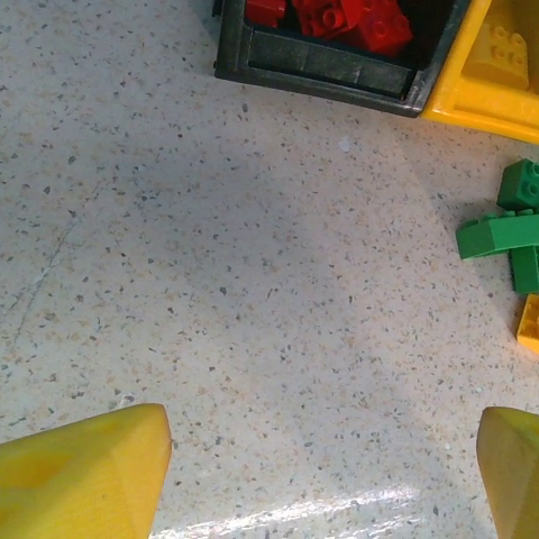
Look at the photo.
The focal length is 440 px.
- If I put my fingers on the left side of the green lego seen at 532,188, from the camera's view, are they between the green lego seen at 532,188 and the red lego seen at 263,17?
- Yes.
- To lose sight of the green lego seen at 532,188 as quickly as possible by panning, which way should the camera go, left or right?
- Left.
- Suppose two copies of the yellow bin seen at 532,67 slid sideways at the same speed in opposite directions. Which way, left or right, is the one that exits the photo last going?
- Left.
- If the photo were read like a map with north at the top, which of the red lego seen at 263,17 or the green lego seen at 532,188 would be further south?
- The green lego.
